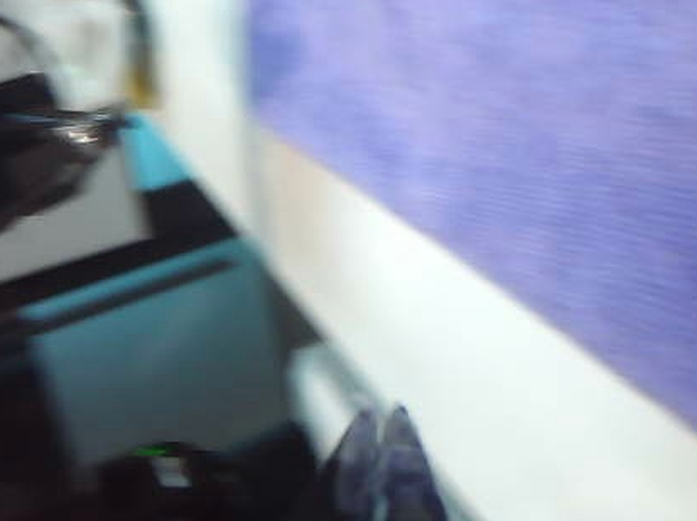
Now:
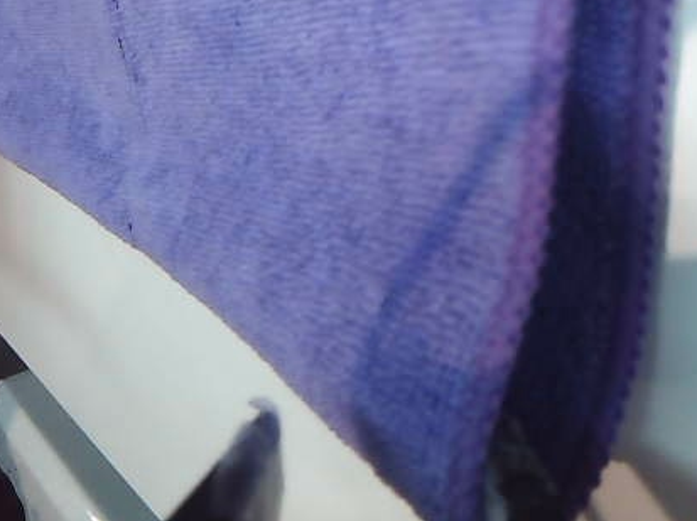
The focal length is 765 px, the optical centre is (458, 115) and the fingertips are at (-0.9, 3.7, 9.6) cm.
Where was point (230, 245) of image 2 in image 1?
[511, 226]
